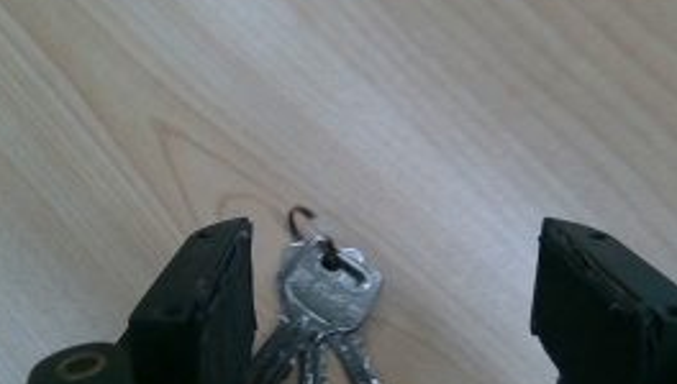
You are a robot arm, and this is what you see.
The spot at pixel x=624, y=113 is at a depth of 170 mm.
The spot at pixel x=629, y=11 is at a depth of 178 mm.
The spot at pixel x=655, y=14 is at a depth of 177 mm.
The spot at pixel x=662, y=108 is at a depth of 170 mm.
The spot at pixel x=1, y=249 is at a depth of 163 mm.
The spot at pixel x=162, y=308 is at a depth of 71 mm.
